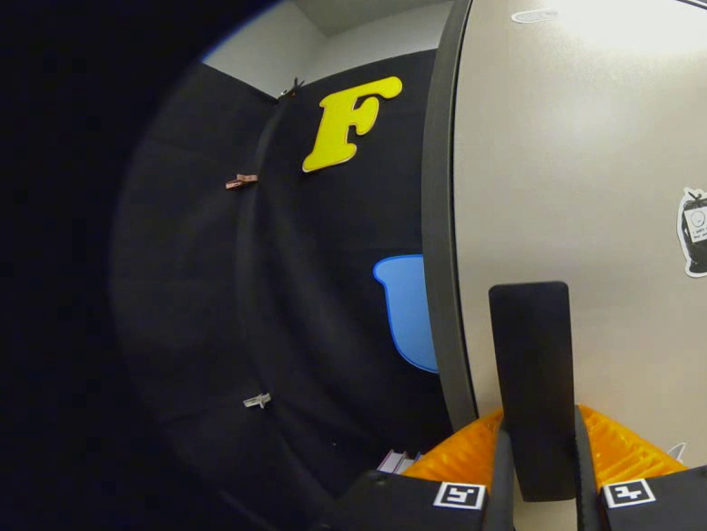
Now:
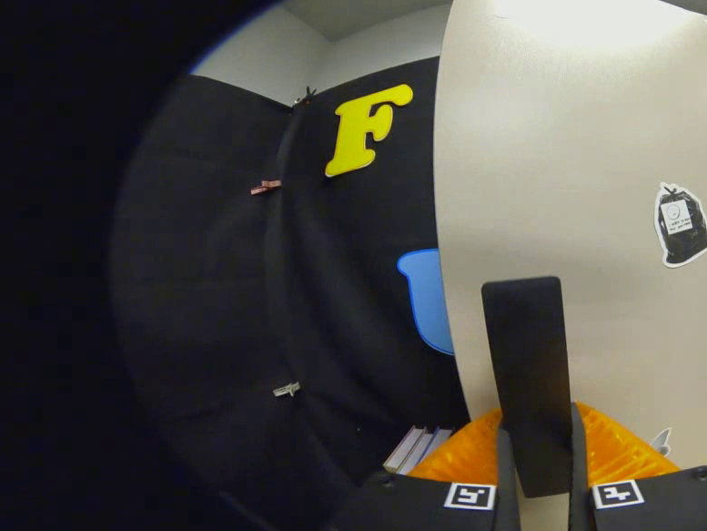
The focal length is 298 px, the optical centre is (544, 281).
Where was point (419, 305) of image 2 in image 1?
[396, 315]
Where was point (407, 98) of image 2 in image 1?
[395, 91]
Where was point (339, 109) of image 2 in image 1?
[324, 101]
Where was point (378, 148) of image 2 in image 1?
[360, 143]
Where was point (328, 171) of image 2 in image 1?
[306, 166]
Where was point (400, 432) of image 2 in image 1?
[380, 451]
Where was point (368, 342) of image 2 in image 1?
[341, 354]
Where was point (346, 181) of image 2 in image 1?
[323, 177]
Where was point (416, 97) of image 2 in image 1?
[405, 89]
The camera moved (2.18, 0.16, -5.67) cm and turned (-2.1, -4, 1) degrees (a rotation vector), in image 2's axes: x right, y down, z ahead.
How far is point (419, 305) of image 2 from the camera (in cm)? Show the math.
In image 1: (396, 315)
Lens distortion: too large to triangulate
Depth by eye ≈ 66.2 cm
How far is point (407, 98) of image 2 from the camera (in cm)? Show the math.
In image 1: (395, 91)
Lens distortion: too large to triangulate
Depth by eye ≈ 59.2 cm
